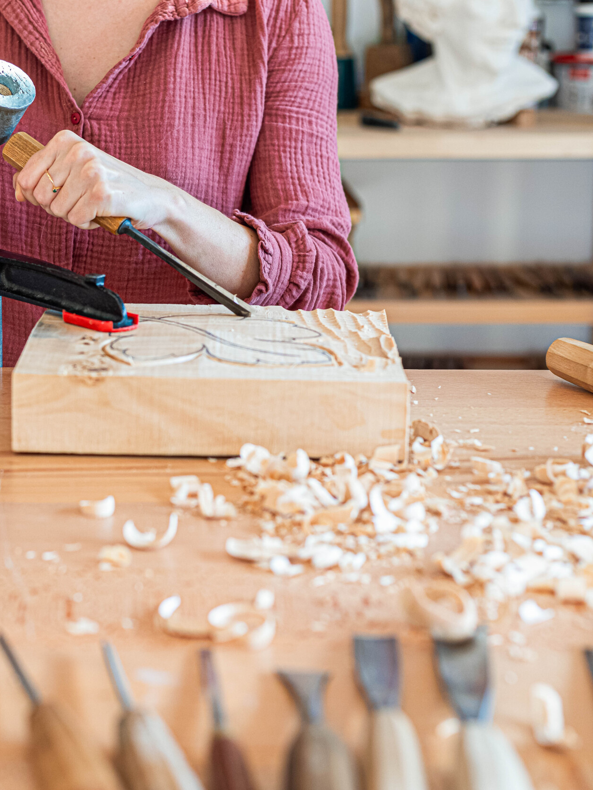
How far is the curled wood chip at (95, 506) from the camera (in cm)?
72.0
